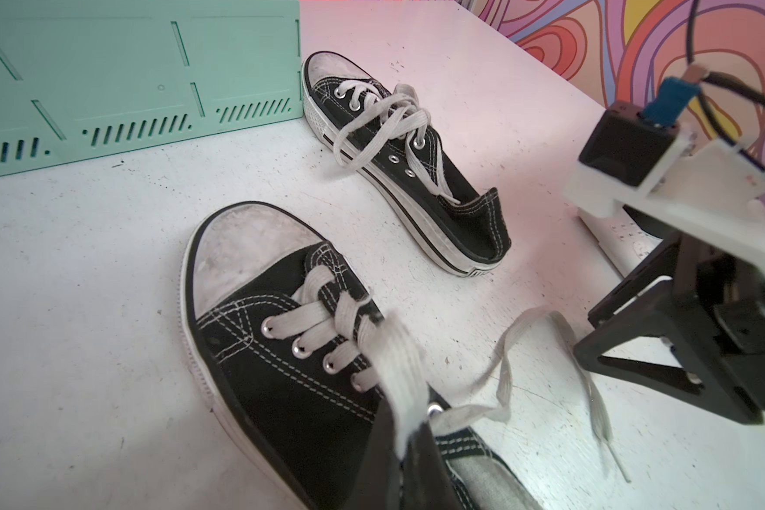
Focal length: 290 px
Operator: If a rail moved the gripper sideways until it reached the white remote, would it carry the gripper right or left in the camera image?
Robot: right
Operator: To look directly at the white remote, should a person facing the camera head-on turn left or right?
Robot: left
